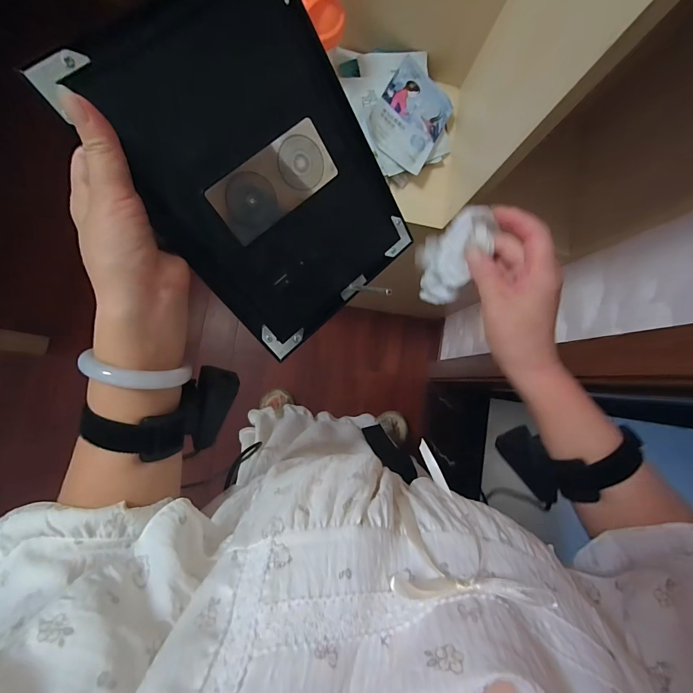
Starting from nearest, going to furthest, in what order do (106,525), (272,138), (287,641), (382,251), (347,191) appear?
(287,641), (106,525), (272,138), (347,191), (382,251)

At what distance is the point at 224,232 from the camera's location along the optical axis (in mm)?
269

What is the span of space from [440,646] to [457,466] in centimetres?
133.3

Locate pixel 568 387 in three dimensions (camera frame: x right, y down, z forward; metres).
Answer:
(0.178, 0.033, 0.286)

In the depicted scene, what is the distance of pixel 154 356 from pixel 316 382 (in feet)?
3.545

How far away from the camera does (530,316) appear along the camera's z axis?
0.282m

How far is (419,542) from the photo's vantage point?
195 mm

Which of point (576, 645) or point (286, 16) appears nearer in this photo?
point (576, 645)

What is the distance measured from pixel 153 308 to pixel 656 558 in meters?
0.384

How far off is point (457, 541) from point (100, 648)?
16.6cm

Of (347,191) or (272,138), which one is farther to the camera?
(347,191)

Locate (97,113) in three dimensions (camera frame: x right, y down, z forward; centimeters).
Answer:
(-14.2, -13.3, 20.3)

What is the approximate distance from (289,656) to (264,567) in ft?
0.126

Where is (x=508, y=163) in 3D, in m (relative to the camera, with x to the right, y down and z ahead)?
(0.204, -0.231, 0.450)

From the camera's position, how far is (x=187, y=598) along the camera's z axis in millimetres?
168

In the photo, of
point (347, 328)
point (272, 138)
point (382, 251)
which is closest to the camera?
point (272, 138)

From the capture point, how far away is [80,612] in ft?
0.471

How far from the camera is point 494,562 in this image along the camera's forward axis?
186 millimetres

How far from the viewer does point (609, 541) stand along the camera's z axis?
0.266m

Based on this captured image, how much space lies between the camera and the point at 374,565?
0.575 ft

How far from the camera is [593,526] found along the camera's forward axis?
0.280 meters

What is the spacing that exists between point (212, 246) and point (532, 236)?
9.75 inches
